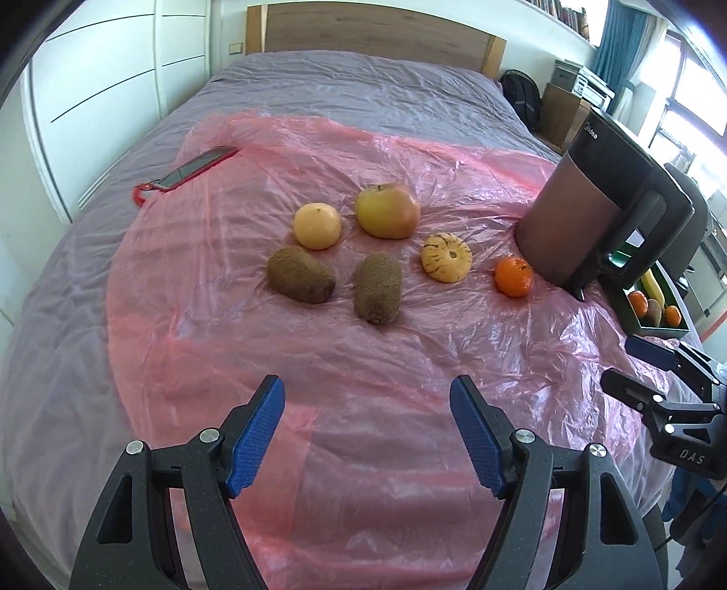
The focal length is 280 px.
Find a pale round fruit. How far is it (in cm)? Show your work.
Location: (317, 226)
Edge pixels: (292, 226), (342, 226)
Size in the image = 342 - 292 = 50 px
Real size ≈ 5.2 cm
Distance = focal length · real size / size in the image = 280 · 5.2 / 50 = 29.1 cm
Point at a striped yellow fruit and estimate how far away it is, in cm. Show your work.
Location: (446, 258)
Edge pixels: (422, 247), (470, 269)
Size in the image = √((470 - 422)² + (269 - 247)²) = 53 px
Real size ≈ 5.4 cm
Distance = focal length · real size / size in the image = 280 · 5.4 / 53 = 28.5 cm
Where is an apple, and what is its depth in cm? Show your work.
Location: (387, 211)
Edge pixels: (354, 211), (420, 211)
Size in the image = 420 - 354 = 66 px
Real size ≈ 7.3 cm
Distance = focal length · real size / size in the image = 280 · 7.3 / 66 = 31.0 cm
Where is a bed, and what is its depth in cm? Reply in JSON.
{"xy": [355, 86], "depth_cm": 77.1}
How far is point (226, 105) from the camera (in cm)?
57.3
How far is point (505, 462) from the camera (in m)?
0.062
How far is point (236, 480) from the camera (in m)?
0.061
